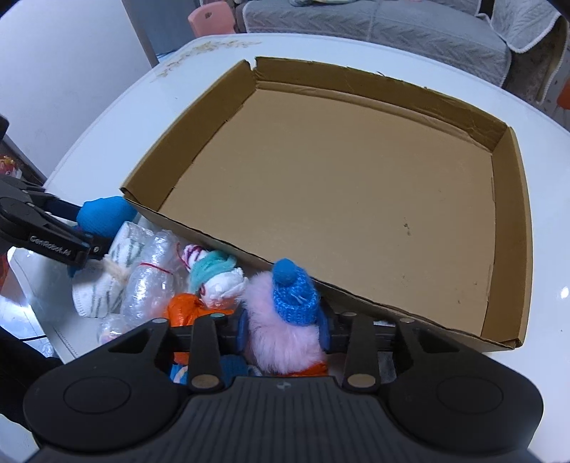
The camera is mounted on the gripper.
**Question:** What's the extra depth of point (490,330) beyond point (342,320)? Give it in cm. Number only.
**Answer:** 2.8

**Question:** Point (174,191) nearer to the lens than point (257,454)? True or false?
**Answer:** False

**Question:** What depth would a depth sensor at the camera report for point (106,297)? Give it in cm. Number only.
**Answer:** 17.0

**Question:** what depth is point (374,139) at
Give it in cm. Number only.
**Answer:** 21.5

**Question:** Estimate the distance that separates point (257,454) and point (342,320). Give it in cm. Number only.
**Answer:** 7.3

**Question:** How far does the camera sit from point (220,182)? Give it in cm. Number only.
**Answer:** 21.1

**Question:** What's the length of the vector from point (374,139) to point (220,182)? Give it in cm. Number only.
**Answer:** 14.4

